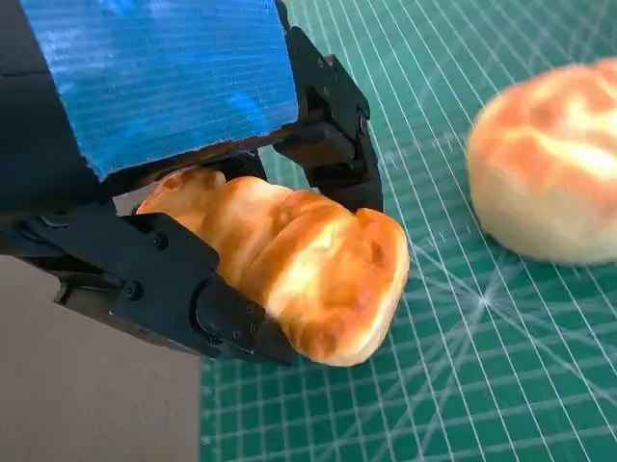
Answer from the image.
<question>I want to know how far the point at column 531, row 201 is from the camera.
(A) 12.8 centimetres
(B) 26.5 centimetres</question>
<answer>(A)</answer>
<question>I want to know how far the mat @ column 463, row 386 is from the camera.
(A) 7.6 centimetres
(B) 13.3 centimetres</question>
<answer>(B)</answer>
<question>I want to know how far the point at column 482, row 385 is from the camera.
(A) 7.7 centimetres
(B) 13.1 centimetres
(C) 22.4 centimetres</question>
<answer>(B)</answer>
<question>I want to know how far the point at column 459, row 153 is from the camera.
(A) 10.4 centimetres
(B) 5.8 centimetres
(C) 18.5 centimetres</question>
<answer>(C)</answer>
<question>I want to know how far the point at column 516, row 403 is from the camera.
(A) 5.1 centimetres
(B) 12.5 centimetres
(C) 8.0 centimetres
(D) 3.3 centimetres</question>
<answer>(B)</answer>
